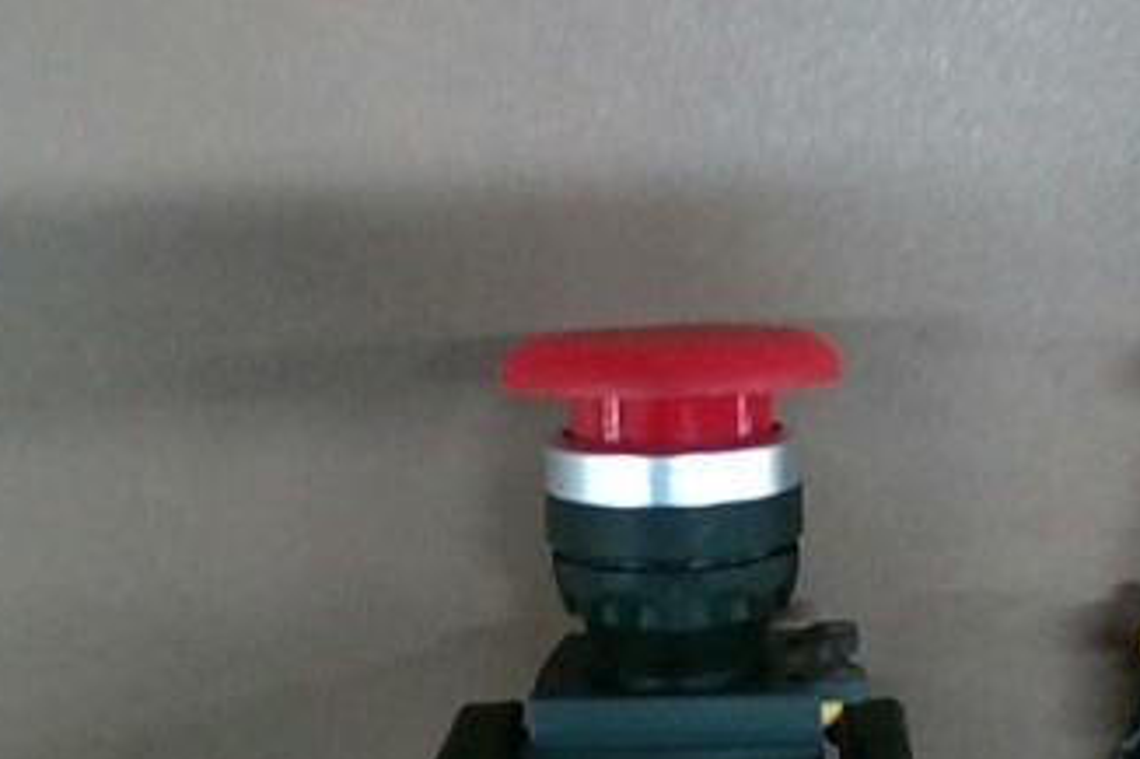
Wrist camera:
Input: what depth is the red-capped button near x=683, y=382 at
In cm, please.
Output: 14.8
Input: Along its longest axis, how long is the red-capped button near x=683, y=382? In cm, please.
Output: 3.1
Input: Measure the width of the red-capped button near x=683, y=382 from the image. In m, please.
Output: 0.014
